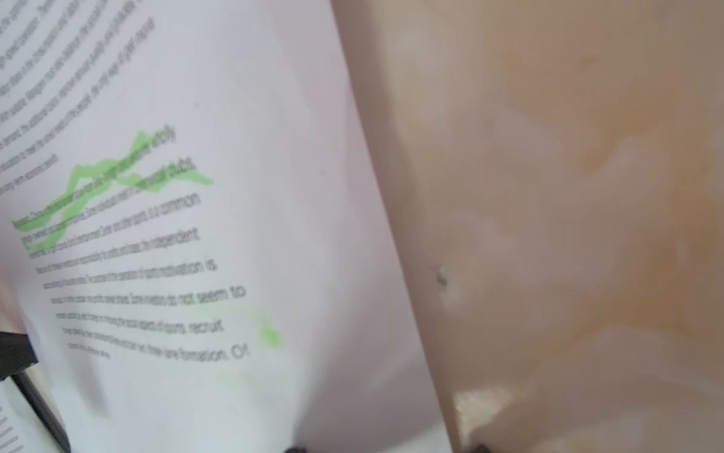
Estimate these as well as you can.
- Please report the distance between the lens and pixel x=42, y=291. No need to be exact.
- The range from the camera to pixel x=42, y=291 is 17 cm.
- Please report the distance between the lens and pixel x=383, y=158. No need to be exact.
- The range from the camera to pixel x=383, y=158 is 8 cm.
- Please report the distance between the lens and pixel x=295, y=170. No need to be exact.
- The range from the camera to pixel x=295, y=170 is 9 cm.
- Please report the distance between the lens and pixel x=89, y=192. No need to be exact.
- The range from the camera to pixel x=89, y=192 is 13 cm.
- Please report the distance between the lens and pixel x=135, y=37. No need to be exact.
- The range from the camera to pixel x=135, y=37 is 10 cm.
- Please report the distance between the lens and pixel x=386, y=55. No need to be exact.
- The range from the camera to pixel x=386, y=55 is 7 cm.
